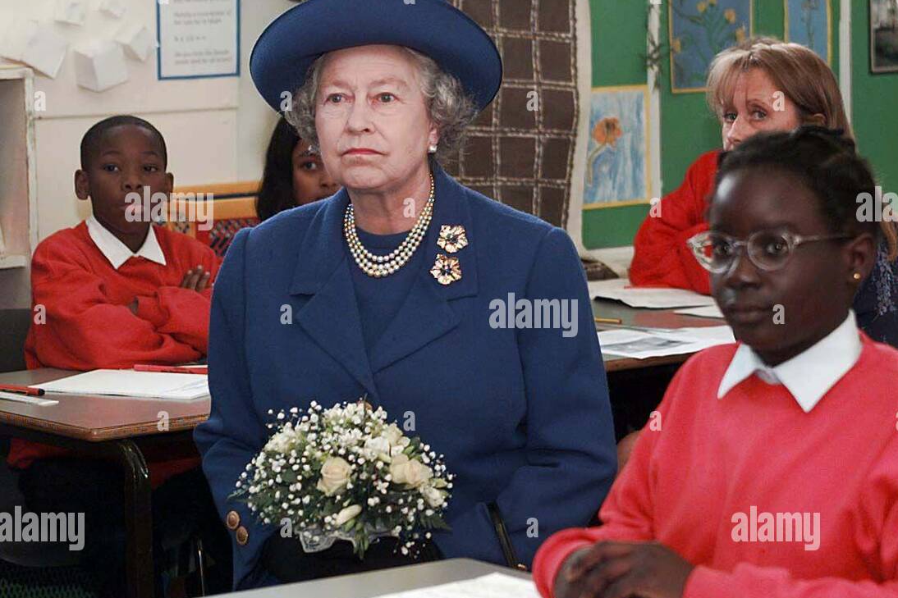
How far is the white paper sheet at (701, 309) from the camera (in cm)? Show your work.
Edge pixels: (674, 313), (723, 317)
True span across the line of sight ≈ 14.2 cm
Span in pixels = √((723 − 674)² + (317 − 313)²) = 49 px
Focal length ≈ 1850 px
Distance = focal length × true span ÷ span in pixels = 1850 × 14.2 ÷ 49 = 536.1 cm
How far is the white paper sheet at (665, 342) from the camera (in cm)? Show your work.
Edge pixels: (599, 344), (732, 341)
True span across the line of sight ≈ 35.0 cm
Span in pixels = √((732 − 599)² + (344 − 341)²) = 133 px
Distance = focal length × true span ÷ span in pixels = 1850 × 35.0 ÷ 133 = 486.8 cm
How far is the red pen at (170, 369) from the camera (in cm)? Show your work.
Edge pixels: (132, 369), (207, 369)
True span across the line of sight ≈ 18.6 cm
Span in pixels = 207 − 132 = 75 px
Distance = focal length × true span ÷ span in pixels = 1850 × 18.6 ÷ 75 = 458.8 cm
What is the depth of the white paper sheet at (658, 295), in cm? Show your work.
Edge pixels: (589, 283), (711, 305)
True span across the line of sight ≈ 37.9 cm
Span in pixels = √((711 − 589)² + (305 − 283)²) = 124 px
Distance = focal length × true span ÷ span in pixels = 1850 × 37.9 ÷ 124 = 565.4 cm
